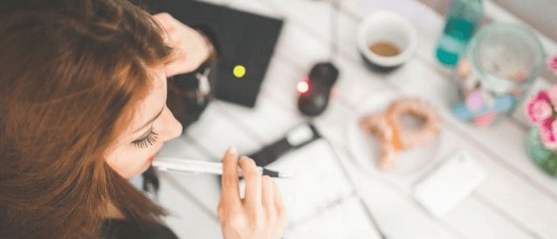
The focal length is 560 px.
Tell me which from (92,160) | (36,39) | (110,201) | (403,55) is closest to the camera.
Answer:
(36,39)

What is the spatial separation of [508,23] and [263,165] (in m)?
0.41

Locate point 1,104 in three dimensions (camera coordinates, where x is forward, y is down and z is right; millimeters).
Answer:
(447, -12, -222)

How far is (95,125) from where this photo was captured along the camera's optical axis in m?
0.49

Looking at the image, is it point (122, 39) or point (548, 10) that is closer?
point (122, 39)

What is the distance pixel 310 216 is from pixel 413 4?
40 centimetres

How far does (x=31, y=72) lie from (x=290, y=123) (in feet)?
1.64

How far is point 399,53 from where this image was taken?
2.86ft

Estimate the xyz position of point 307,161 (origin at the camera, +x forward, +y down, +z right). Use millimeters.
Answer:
(852, 64, 44)

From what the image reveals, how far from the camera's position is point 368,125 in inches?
33.4

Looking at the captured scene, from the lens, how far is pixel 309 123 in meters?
0.87

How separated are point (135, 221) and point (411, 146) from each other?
1.36ft

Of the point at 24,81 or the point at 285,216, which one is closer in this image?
the point at 24,81

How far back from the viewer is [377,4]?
950 mm

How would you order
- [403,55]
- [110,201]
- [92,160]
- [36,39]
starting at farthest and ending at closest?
[403,55] → [110,201] → [92,160] → [36,39]

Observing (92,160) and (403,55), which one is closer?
(92,160)

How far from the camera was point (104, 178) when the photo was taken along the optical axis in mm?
584

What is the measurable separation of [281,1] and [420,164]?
14.0 inches

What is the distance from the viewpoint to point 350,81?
902 mm

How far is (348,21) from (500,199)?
371 millimetres

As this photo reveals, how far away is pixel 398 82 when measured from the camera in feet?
2.95

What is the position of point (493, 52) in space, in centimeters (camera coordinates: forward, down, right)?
(82, -10, 31)

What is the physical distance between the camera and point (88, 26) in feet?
1.49
